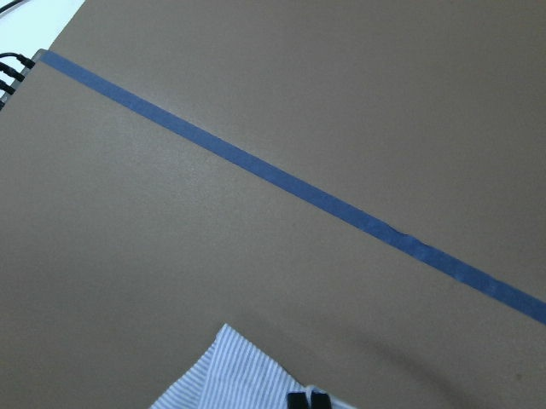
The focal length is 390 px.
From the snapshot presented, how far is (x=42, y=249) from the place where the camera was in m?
0.240

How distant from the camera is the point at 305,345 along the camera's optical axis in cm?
20.6

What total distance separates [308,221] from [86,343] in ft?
0.466

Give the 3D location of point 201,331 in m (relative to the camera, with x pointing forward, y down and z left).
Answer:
(0.214, 0.070, 0.039)

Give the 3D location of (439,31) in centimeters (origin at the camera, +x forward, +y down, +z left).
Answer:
(25.0, -10.9, -10.5)

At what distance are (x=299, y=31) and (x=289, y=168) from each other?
0.321 ft

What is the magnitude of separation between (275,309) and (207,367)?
46 mm

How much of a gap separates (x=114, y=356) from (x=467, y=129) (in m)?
0.238

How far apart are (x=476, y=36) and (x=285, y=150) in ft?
0.459

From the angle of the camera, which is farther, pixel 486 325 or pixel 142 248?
pixel 142 248

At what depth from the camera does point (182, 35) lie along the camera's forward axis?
0.900 feet

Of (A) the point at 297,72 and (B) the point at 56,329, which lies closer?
(B) the point at 56,329

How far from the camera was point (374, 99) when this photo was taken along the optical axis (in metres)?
0.242

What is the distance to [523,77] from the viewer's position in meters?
0.234

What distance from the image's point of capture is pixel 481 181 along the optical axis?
219 millimetres

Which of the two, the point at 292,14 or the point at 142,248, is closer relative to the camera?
the point at 142,248

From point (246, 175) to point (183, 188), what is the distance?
0.040 metres

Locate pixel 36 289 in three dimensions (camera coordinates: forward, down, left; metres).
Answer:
(0.233, 0.051, 0.141)

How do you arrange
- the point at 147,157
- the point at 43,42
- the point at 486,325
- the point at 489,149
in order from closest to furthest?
1. the point at 486,325
2. the point at 489,149
3. the point at 147,157
4. the point at 43,42

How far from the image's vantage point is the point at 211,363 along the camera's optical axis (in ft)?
0.659

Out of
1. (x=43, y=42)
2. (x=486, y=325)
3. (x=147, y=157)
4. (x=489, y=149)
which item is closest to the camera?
(x=486, y=325)

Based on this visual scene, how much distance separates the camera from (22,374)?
219 mm

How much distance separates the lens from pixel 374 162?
23.0cm
